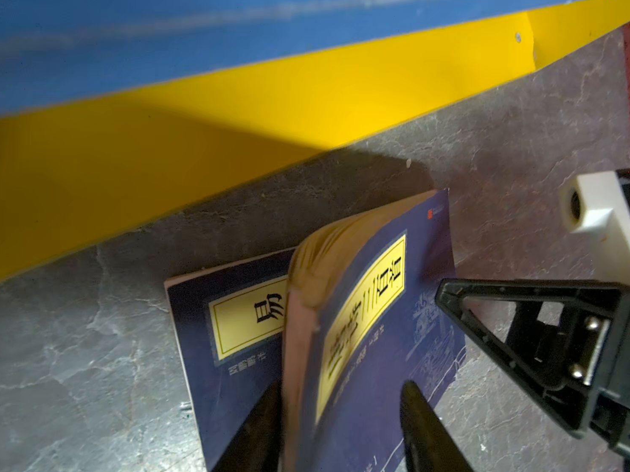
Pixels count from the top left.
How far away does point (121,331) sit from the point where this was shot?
15.6 cm
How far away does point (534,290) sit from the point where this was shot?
13.4 cm
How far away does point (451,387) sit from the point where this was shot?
23.6 cm
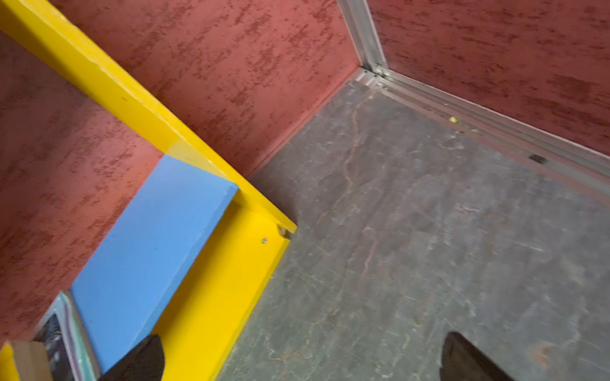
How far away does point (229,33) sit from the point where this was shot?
44.0 cm
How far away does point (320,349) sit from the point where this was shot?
33.7 cm
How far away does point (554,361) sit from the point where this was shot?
24.3 cm
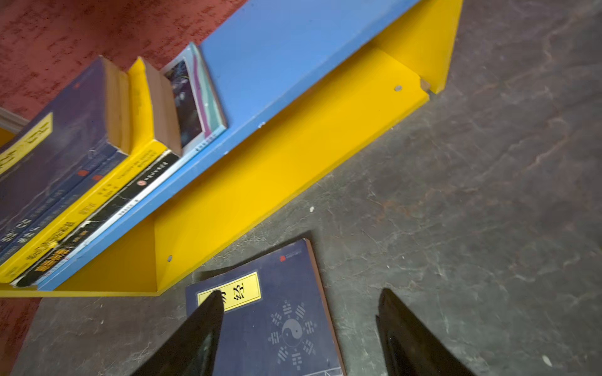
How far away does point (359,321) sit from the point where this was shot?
22.0 cm
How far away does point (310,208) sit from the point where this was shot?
29.2 cm
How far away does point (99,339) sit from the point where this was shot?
35.6 cm
